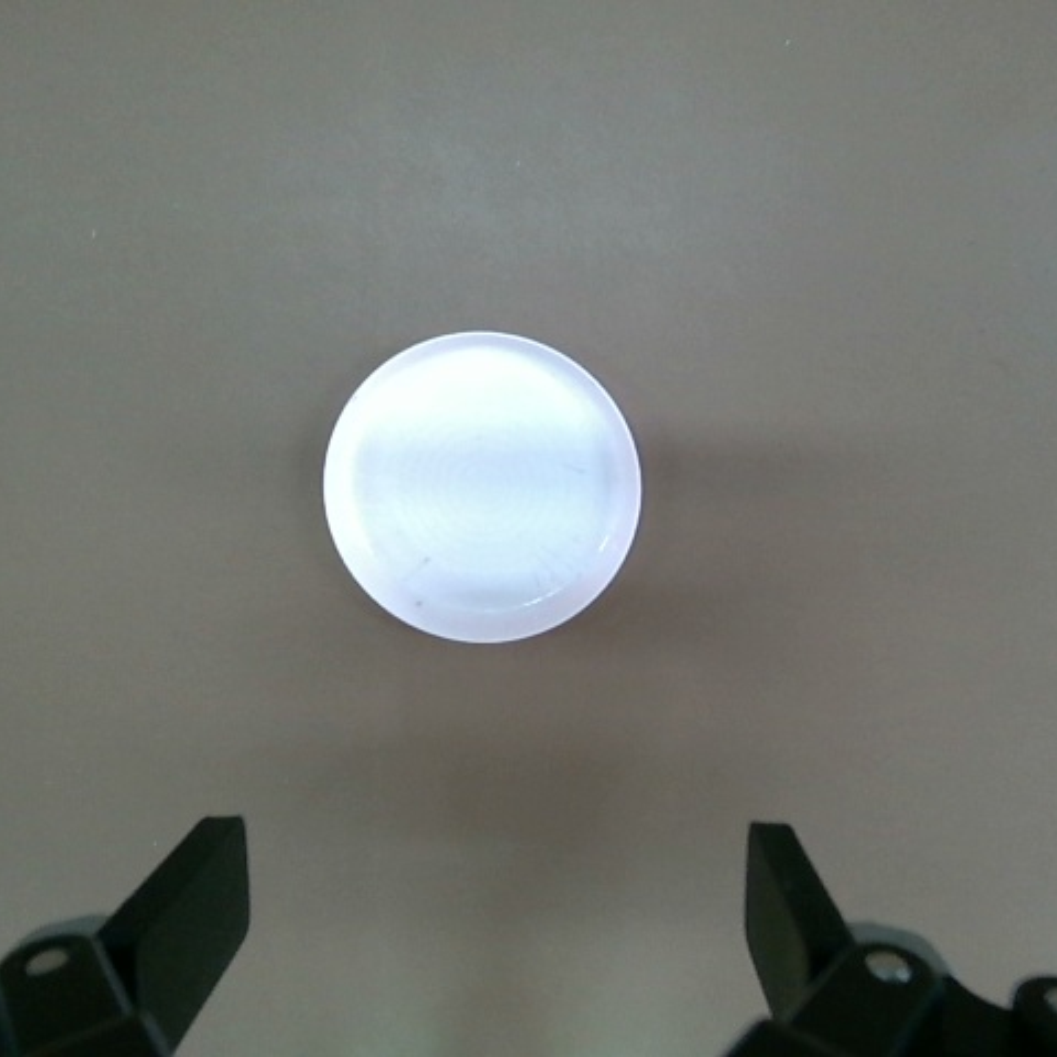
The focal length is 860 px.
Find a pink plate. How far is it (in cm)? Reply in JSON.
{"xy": [483, 520], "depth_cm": 51.9}
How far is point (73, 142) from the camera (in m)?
0.462
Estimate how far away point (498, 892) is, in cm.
57.9
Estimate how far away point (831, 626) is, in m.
0.542
